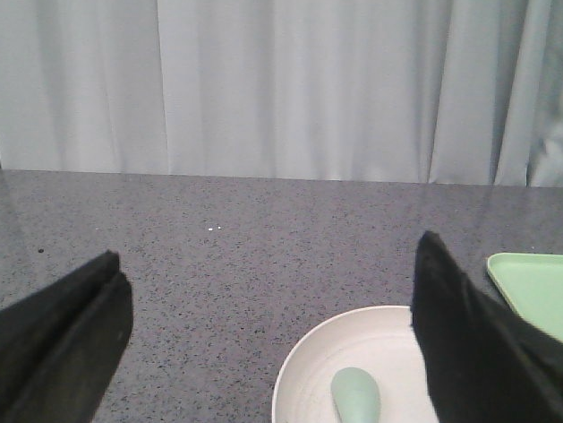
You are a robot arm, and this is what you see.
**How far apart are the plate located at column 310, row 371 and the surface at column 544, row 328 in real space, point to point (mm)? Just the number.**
239

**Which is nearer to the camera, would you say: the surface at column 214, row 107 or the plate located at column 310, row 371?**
plate located at column 310, row 371

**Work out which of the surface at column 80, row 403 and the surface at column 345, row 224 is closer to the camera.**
surface at column 80, row 403

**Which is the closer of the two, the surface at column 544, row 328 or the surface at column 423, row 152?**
surface at column 544, row 328

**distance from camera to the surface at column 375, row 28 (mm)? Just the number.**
656

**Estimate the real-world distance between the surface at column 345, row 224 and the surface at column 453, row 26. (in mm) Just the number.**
333

